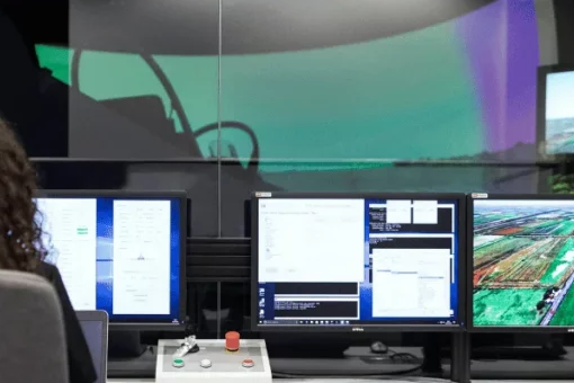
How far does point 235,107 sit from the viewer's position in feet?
7.57

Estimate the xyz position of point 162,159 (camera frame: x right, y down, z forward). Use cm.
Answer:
(-41, -10, 219)

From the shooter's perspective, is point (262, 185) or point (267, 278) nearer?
point (267, 278)

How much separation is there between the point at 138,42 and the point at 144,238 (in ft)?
2.87

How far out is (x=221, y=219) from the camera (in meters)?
2.17

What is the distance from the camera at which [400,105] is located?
7.94 ft

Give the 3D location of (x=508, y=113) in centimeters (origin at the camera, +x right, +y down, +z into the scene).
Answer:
(77, -27, 243)

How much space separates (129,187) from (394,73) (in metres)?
1.02

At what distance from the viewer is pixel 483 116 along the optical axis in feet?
7.95

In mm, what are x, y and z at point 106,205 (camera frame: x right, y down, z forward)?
(-486, 39, 1748)

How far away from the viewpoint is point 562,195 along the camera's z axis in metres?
1.85

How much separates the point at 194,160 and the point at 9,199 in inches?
45.2

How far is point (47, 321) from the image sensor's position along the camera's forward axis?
77 cm

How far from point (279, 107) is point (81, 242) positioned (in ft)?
3.01

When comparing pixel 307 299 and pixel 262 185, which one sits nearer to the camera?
pixel 307 299

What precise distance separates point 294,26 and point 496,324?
1233mm

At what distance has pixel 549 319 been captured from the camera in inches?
72.5

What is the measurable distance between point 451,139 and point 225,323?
3.38 ft

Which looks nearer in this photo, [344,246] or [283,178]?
[344,246]

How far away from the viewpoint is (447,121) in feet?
7.91

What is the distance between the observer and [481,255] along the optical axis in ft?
6.03
